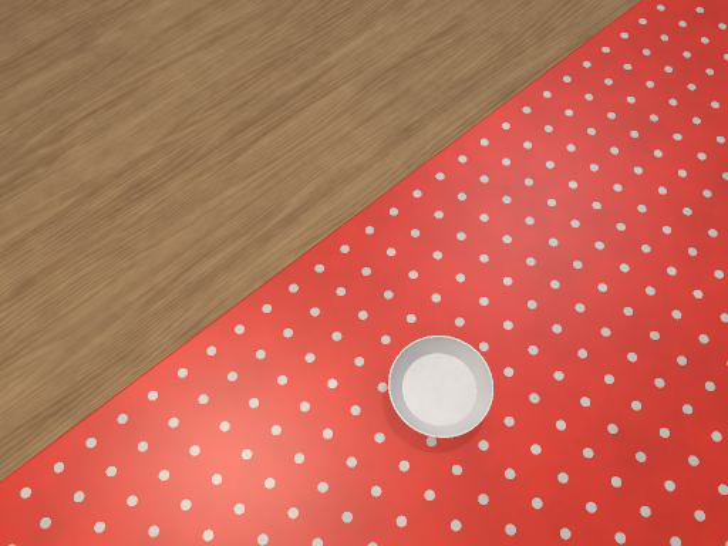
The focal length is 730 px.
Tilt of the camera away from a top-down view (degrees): 25°
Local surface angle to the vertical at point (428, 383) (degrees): 90°
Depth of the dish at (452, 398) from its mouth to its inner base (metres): 0.011 metres
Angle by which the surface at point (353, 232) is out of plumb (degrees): 90°
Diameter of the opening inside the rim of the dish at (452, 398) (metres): 0.080 metres
